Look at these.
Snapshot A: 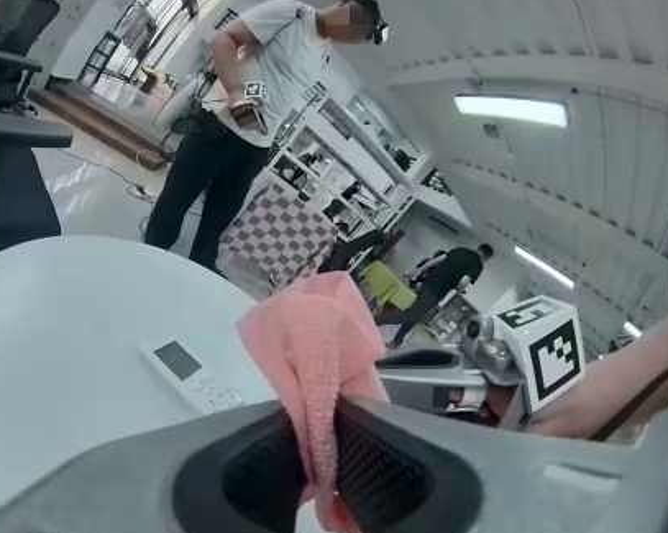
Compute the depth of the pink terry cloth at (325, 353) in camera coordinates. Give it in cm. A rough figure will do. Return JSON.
{"answer_cm": 9}
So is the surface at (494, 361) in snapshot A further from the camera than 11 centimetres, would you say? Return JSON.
{"answer": true}
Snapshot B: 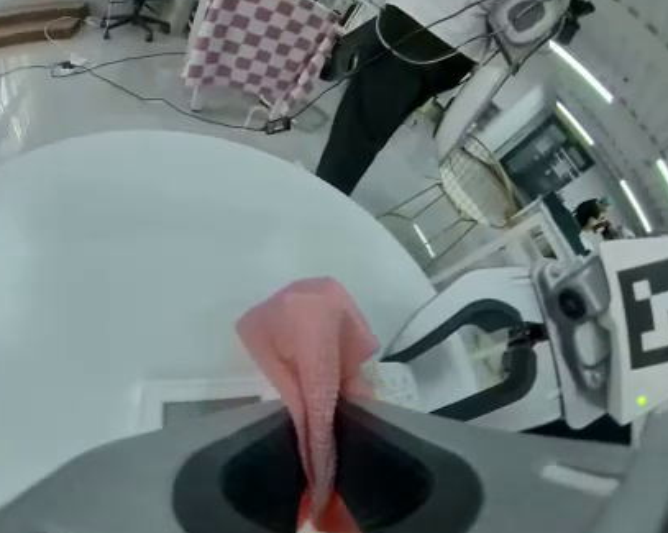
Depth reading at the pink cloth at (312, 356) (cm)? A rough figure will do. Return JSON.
{"answer_cm": 9}
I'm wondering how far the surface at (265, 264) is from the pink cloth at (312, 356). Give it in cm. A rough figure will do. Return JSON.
{"answer_cm": 11}
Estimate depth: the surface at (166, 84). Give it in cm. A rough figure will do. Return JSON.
{"answer_cm": 121}
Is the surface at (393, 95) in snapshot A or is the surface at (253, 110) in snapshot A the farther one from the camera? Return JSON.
{"answer": "surface at (393, 95) in snapshot A"}
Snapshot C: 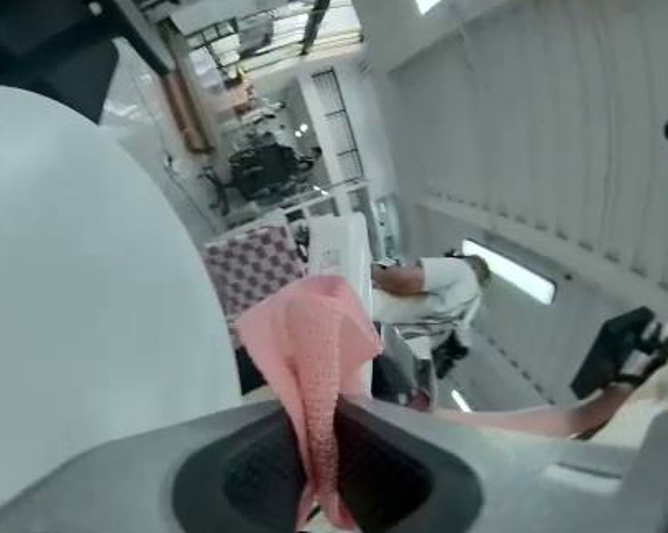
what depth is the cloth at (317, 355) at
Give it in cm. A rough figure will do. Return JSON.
{"answer_cm": 9}
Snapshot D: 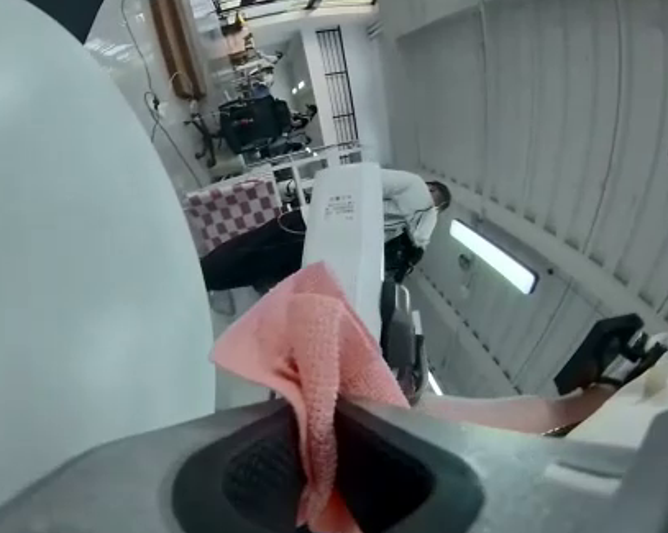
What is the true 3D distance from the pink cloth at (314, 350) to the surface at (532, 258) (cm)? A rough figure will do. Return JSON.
{"answer_cm": 271}
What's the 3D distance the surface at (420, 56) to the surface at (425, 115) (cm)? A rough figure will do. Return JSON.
{"answer_cm": 79}
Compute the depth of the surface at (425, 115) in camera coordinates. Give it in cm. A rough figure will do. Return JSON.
{"answer_cm": 302}
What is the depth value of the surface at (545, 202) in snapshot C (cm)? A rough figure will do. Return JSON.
{"answer_cm": 178}
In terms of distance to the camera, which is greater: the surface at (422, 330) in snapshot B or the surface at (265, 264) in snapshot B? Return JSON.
{"answer": "surface at (265, 264) in snapshot B"}
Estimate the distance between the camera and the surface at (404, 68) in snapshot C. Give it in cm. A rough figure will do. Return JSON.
{"answer_cm": 282}
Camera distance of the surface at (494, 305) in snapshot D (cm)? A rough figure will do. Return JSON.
{"answer_cm": 271}
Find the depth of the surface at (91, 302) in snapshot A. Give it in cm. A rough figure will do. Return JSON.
{"answer_cm": 21}
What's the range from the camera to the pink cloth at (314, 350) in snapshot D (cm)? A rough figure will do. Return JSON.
{"answer_cm": 9}
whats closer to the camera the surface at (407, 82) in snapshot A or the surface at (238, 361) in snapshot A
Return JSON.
{"answer": "surface at (238, 361) in snapshot A"}
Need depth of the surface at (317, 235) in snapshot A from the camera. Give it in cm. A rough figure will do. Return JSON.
{"answer_cm": 183}
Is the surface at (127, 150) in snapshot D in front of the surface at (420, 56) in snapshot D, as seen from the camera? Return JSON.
{"answer": true}
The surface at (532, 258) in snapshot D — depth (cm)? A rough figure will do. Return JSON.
{"answer_cm": 202}
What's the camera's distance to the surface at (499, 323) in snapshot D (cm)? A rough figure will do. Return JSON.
{"answer_cm": 266}
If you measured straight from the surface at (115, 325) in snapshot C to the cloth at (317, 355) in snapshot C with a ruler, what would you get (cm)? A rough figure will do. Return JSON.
{"answer_cm": 23}
